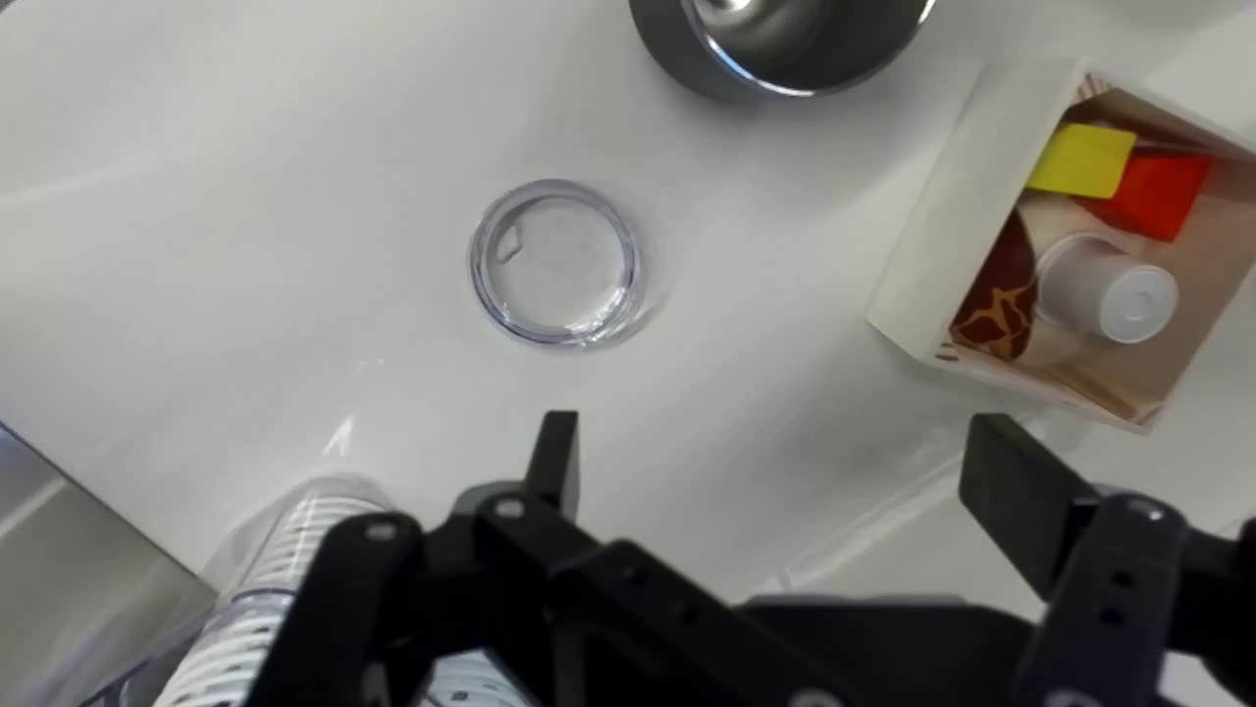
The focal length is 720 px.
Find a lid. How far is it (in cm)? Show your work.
Position in the image: (555, 253)
Opposite edges: (470, 263), (640, 263)
Size in pixels = 640 − 470 = 170 px
Real size ≈ 7.8 cm
Distance = focal length × real size / size in pixels = 720 × 7.8 / 170 = 33.0 cm
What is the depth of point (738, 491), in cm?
39.6
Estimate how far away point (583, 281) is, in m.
0.339
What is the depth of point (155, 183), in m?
0.301
